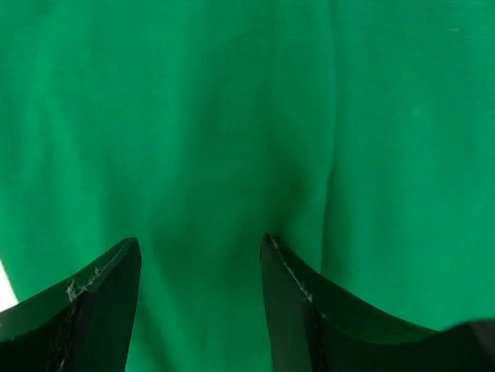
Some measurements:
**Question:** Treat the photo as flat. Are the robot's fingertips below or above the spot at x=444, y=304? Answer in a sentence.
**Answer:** In the photo, the robot's fingertips are above the spot at x=444, y=304.

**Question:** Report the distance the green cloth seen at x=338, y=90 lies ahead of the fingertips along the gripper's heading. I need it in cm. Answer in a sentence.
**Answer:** The approach depth from the fingertips to the green cloth seen at x=338, y=90 is about 3.0 cm.

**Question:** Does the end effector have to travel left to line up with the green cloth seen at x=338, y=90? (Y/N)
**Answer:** N.

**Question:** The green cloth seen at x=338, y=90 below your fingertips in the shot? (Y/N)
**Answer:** N.

